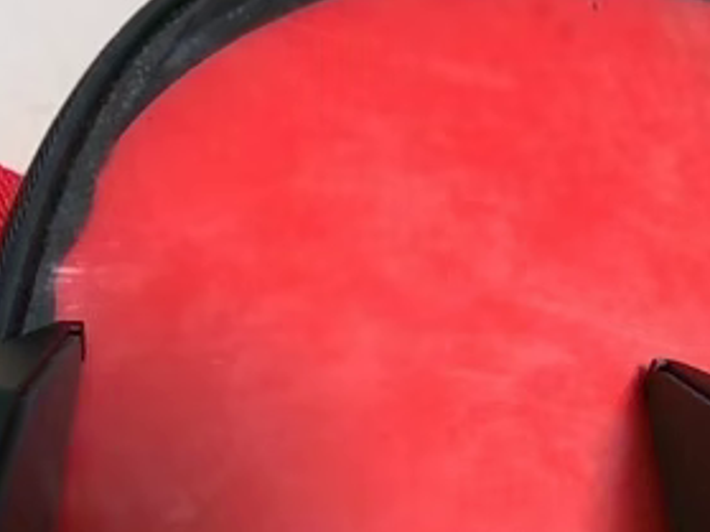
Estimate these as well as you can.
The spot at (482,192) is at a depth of one hundred forty-four millimetres.
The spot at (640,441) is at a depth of one hundred twenty-seven millimetres.
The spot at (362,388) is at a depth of one hundred twenty-five millimetres.
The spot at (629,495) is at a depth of one hundred twenty-two millimetres.
